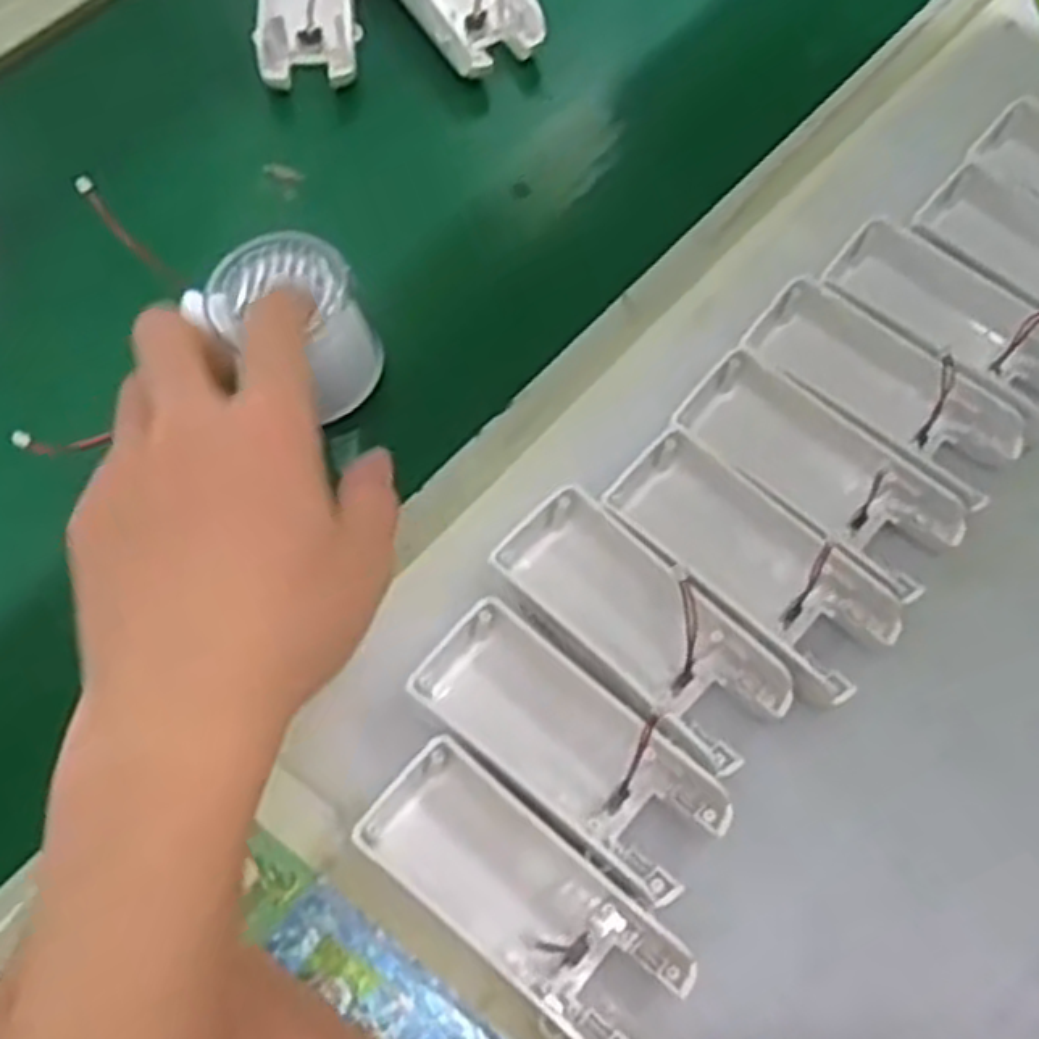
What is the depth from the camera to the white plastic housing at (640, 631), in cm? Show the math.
Edges: (539, 507), (782, 717)
Physical size across the view ≈ 11.3 cm
Size in pixels = √((782 - 539)² + (717 - 507)²) = 321 px
Focal length ≈ 1110 px
Distance = focal length × physical size / size in pixels = 1110 × 11.3 / 321 = 39.1 cm
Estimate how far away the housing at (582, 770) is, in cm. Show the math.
Edges: (422, 661), (681, 892)
Physical size across the view ≈ 11.6 cm
Size in pixels = √((681 - 422)² + (892 - 661)²) = 347 px
Distance = focal length × physical size / size in pixels = 1110 × 11.6 / 347 = 37.1 cm
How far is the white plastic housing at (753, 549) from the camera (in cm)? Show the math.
Edges: (625, 470), (854, 692)
Physical size across the view ≈ 11.6 cm
Size in pixels = √((854 - 625)² + (692 - 470)²) = 319 px
Distance = focal length × physical size / size in pixels = 1110 × 11.6 / 319 = 40.4 cm
